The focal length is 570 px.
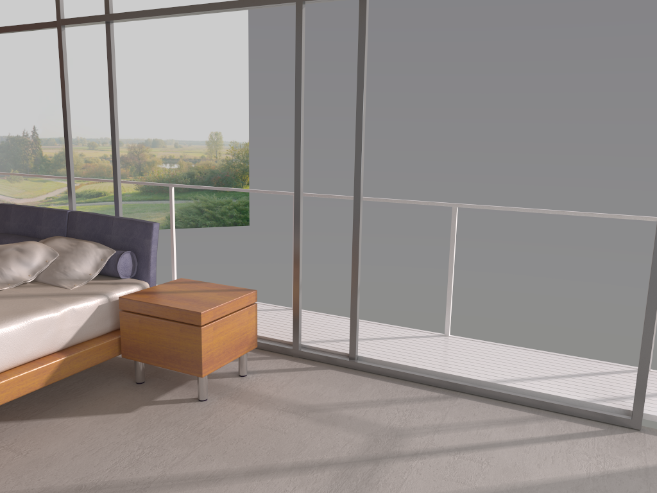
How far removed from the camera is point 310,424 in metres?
3.09

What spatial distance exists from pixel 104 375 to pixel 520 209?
2.98 m

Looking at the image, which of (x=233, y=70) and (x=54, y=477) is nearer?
(x=54, y=477)

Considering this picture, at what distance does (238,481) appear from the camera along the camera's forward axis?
257cm

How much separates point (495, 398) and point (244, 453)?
5.11 feet

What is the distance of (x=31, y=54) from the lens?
20744 mm

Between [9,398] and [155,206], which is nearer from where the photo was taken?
[9,398]

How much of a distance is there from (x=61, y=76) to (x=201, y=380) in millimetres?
2912

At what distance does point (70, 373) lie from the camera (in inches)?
126

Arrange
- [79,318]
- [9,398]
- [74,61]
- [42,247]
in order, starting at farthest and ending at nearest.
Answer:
[74,61]
[42,247]
[79,318]
[9,398]

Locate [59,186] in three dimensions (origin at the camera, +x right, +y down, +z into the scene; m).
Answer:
(-10.33, -2.31, 21.89)

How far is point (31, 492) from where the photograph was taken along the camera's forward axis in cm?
246

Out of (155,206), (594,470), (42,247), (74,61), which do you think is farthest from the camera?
(155,206)

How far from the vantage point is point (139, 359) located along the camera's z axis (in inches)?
135

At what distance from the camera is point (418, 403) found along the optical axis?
3.37 metres

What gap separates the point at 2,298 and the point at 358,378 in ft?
7.25

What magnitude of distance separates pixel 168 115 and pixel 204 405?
70.5 ft

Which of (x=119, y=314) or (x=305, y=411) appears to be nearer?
(x=305, y=411)

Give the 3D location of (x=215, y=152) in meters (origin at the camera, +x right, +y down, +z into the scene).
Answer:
(-4.76, -3.97, 24.06)

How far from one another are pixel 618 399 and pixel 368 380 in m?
1.47

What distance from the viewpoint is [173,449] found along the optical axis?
283cm

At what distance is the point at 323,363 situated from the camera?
3.95 m

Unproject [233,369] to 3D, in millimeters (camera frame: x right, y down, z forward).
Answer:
(-638, 822, 3807)
